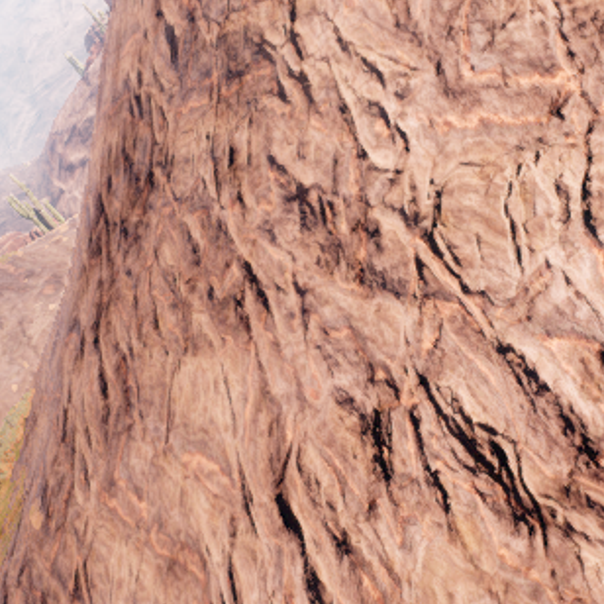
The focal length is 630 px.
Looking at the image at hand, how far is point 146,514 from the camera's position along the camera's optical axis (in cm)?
513

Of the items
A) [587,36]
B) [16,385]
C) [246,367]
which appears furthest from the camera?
[16,385]

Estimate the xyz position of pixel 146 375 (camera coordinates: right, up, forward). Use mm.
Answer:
(-1439, -667, 5625)

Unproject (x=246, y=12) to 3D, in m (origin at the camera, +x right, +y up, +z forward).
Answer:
(-0.50, 2.50, 5.37)

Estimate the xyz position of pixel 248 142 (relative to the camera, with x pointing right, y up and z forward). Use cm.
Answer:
(-46, 131, 508)

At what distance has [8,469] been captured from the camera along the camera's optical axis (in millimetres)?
8533

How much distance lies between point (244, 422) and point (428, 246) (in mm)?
1868

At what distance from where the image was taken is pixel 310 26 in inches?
183

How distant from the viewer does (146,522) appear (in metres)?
5.11

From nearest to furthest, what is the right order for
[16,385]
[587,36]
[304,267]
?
[587,36], [304,267], [16,385]

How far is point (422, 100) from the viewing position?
12.4 feet

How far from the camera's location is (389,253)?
12.5ft

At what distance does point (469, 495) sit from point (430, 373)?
2.13ft

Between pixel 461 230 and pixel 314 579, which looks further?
pixel 314 579

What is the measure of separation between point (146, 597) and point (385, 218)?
11.5 ft

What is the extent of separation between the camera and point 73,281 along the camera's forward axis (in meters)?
8.05

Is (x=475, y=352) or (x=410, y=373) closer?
(x=475, y=352)

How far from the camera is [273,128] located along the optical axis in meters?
4.84

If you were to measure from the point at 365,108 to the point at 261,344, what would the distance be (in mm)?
1765

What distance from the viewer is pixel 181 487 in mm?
4906

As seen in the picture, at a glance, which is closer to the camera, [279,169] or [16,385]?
[279,169]

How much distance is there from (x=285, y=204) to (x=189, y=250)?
4.22ft

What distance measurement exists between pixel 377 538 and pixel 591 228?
195cm
